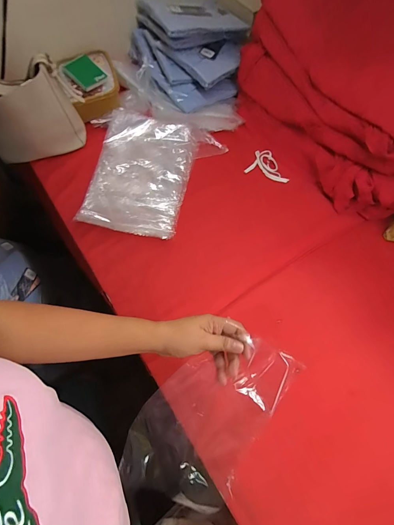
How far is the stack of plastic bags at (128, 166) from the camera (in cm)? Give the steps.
Edge pixels: (154, 119), (122, 232)
Actual span ≈ 31.2 cm
Span in the image = √((154 − 122)² + (232 − 119)²) = 117 px
Focal length ≈ 280 px
Depth = focal length × actual span ÷ span in the image = 280 × 31.2 ÷ 117 = 74.7 cm
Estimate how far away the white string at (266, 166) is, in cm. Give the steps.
Edge pixels: (245, 168), (289, 180)
Actual span ≈ 13.0 cm
Span in the image = √((289 − 245)² + (180 − 168)²) = 46 px
Depth = focal length × actual span ÷ span in the image = 280 × 13.0 ÷ 46 = 79.1 cm
